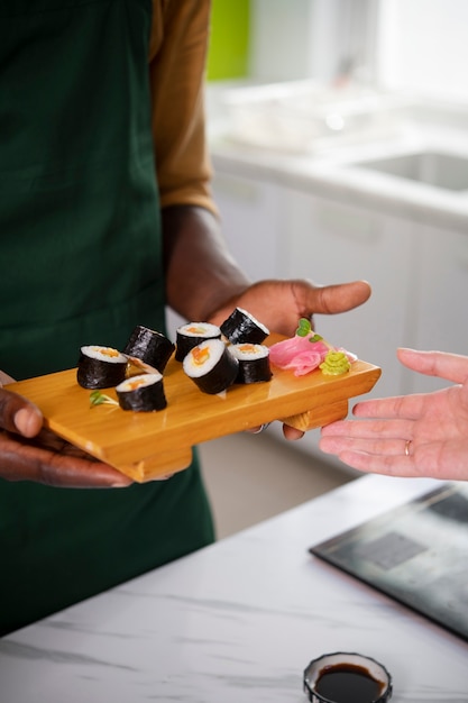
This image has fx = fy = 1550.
(1) Which is greater in size, the pink pickled ginger at (x=302, y=354) or the wooden serving board at (x=187, y=412)? Use a full sentence.
Solution: Of the two objects, the pink pickled ginger at (x=302, y=354) and the wooden serving board at (x=187, y=412), the larger is the wooden serving board.
(2) What's the camera's distance to the pink pickled ginger at (x=302, y=354), in m? A rough figure will do. Use a full sentence.
Solution: From the viewpoint of this photo, the pink pickled ginger at (x=302, y=354) is 1.3 meters away.
(3) Tell me the distance from the viewpoint to the wooden serving board at (x=187, y=412). Answer in m. A rough figure will do. Use a full sentence.
Solution: The camera is separated from the wooden serving board at (x=187, y=412) by 1.2 meters.
